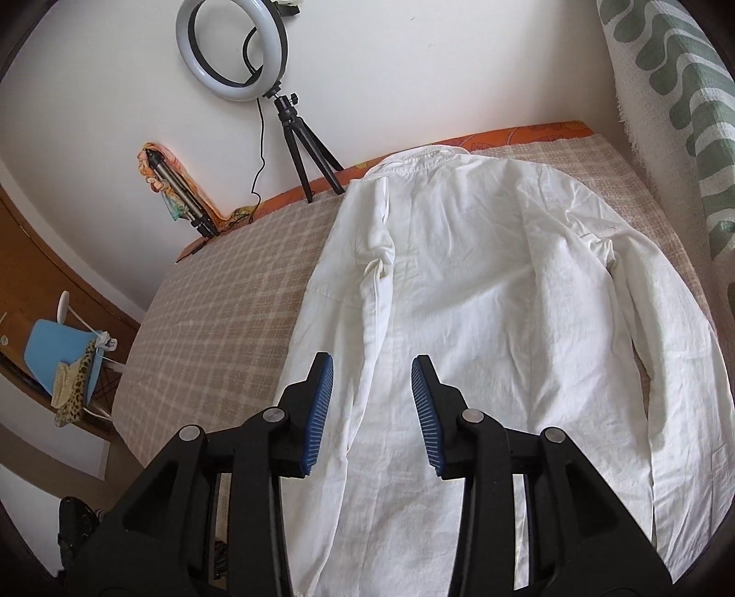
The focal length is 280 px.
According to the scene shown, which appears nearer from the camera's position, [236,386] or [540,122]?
[236,386]

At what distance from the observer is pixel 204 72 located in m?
0.344

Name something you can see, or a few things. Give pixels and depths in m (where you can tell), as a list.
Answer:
- thin black cable (261, 138)
- beige checked bedspread (221, 294): 0.473 m
- green-and-white patterned cushion (675, 92)
- black tripod (306, 140): 0.420 m
- leopard-print cloth (74, 391)
- folded tripod (177, 193): 0.582 m

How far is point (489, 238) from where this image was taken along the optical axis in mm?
277

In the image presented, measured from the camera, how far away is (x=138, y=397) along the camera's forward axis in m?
0.441

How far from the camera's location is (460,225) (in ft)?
1.003

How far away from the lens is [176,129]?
47.5 cm

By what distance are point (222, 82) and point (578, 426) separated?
0.678 meters

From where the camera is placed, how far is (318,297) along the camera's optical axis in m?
0.314

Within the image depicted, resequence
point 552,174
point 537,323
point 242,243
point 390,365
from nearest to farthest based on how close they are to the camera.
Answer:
point 537,323
point 390,365
point 552,174
point 242,243

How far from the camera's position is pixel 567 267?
19.1cm

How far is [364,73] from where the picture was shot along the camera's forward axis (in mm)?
375

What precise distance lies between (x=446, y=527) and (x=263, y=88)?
1.906 ft

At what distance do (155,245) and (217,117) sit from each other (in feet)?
2.329

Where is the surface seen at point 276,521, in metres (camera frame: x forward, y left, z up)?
(0.042, 0.019, -0.049)

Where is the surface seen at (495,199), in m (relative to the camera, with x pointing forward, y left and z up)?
(0.308, -0.154, 0.109)

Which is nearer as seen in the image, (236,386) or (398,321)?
(398,321)

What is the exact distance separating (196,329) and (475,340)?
468mm
